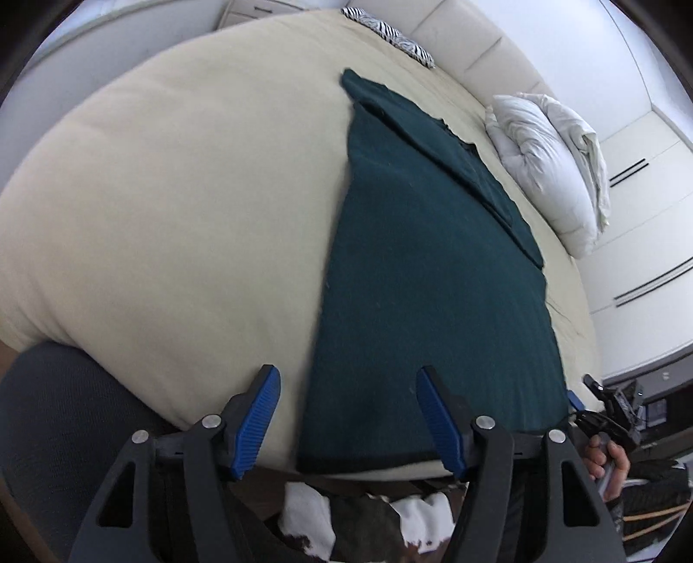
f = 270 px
Measure how much further back the surface at (549, 371) is relative to the dark green garment at (433, 259). (Unit: m)
Around 0.090 metres deeper.
The brown-and-white rug at (312, 520) and the surface at (487, 145): which one is nearer to the camera?
The brown-and-white rug at (312, 520) is closer to the camera.
Going by depth from the camera, is the white pillow at (550, 160) the nearer one relative to the cream bed at (173, 195)? Yes or no?
No
Tell me the distance from the viewpoint to the surface at (564, 251). (Unit: m)
The surface at (564, 251) sits about 0.798 metres away.
how far away is the surface at (450, 460) from the camera in this shot
(Unit: m)
It's 0.068 metres away.
please estimate depth for the surface at (369, 210)
(Unit: m)
I'd say 0.185 metres.
